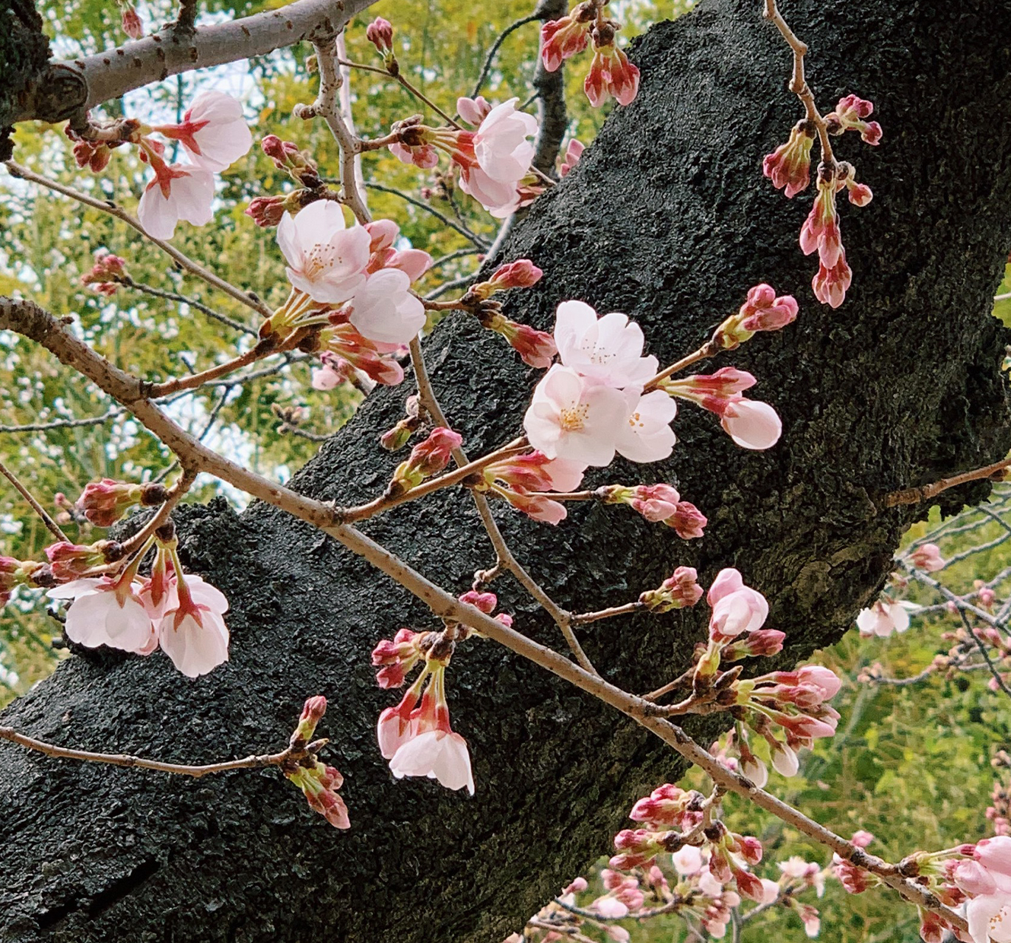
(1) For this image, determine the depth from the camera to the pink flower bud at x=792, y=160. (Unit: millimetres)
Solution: 431 millimetres
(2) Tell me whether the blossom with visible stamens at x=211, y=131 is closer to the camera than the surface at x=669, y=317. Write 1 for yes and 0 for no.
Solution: 1
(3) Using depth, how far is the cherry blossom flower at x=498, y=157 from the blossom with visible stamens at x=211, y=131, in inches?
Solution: 3.4 inches
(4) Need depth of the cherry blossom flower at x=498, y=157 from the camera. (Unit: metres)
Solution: 0.416 metres
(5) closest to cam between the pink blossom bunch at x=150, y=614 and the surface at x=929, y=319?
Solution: the pink blossom bunch at x=150, y=614
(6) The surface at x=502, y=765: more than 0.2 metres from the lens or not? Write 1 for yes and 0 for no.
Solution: 1
